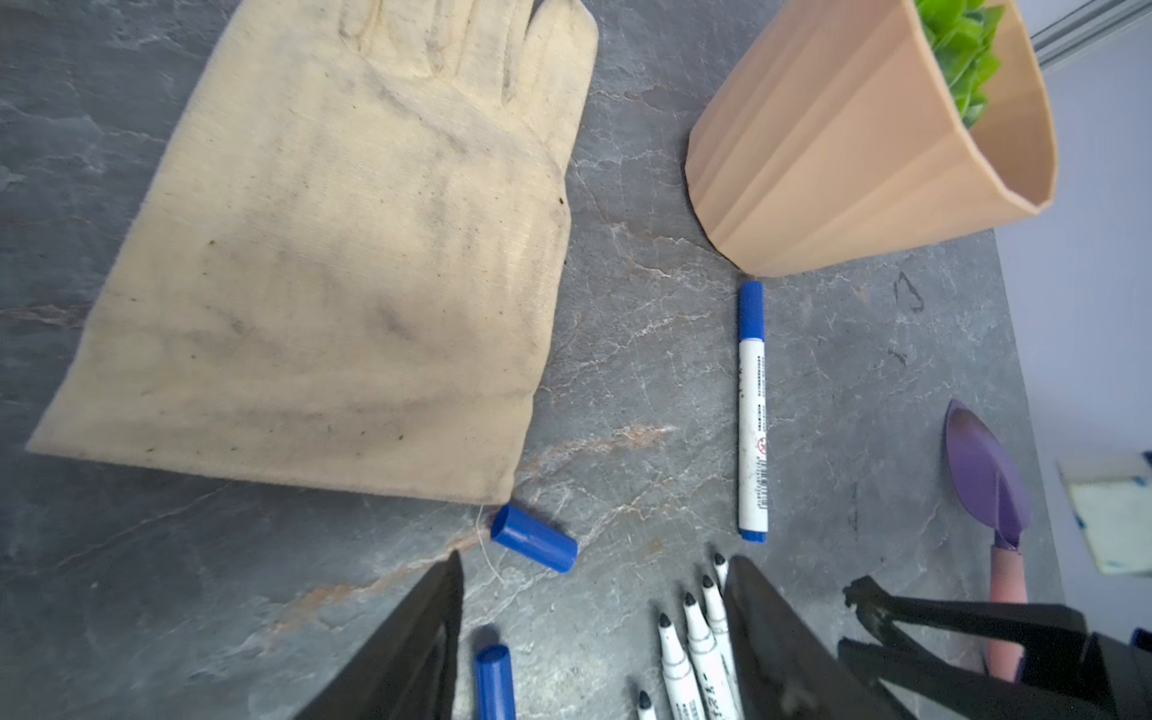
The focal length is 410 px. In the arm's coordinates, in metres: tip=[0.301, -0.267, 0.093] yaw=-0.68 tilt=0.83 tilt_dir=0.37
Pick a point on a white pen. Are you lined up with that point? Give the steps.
White pen: pixel (681, 688)
Where the gripper would land if lowered straight down: (491, 538)
Error right in the picture ≈ 0.086 m
Error up in the picture ≈ -0.065 m
Picture right, in the arm's axes = (cos(yaw), sin(yaw)) = (cos(-0.68), sin(-0.68)) = (0.778, -0.629)
Picture up, in the arm's axes = (-sin(yaw), cos(yaw)) = (0.629, 0.778)
Move = error right · picture right + error up · picture up = 0.086 · (0.778, -0.629) + (-0.065) · (0.629, 0.778) = (0.026, -0.105) m
Goal = tip + move = (0.301, -0.267) + (0.026, -0.105) = (0.327, -0.372) m
Length of the move = √(0.026² + (-0.105)²) = 0.108 m
Lined up (within 0.02 m)? 0.108 ≥ 0.02, so no
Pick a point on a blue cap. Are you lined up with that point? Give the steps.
Blue cap: pixel (522, 533)
Where the gripper would land if lowered straight down: (491, 538)
Error right in the picture ≈ 0.010 m
Error up in the picture ≈ 0.002 m
Picture right, in the arm's axes = (cos(yaw), sin(yaw)) = (cos(-0.68), sin(-0.68)) = (0.778, -0.629)
Picture up, in the arm's axes = (-sin(yaw), cos(yaw)) = (0.629, 0.778)
Move = error right · picture right + error up · picture up = 0.010 · (0.778, -0.629) + 0.002 · (0.629, 0.778) = (0.009, -0.005) m
Goal = tip + move = (0.301, -0.267) + (0.009, -0.005) = (0.310, -0.272) m
Length of the move = √(0.009² + (-0.005)²) = 0.010 m
Lined up (within 0.02 m)? 0.010 < 0.02, so yes
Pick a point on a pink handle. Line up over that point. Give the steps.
Pink handle: pixel (1005, 588)
Where the gripper would land if lowered straight down: (491, 538)
Error right in the picture ≈ 0.394 m
Error up in the picture ≈ -0.067 m
Picture right, in the arm's axes = (cos(yaw), sin(yaw)) = (cos(-0.68), sin(-0.68)) = (0.778, -0.629)
Picture up, in the arm's axes = (-sin(yaw), cos(yaw)) = (0.629, 0.778)
Move = error right · picture right + error up · picture up = 0.394 · (0.778, -0.629) + (-0.067) · (0.629, 0.778) = (0.264, -0.300) m
Goal = tip + move = (0.301, -0.267) + (0.264, -0.300) = (0.565, -0.567) m
Length of the move = √(0.264² + (-0.300)²) = 0.400 m
Lined up before moving (within 0.02 m)? 0.400 ≥ 0.02, so no
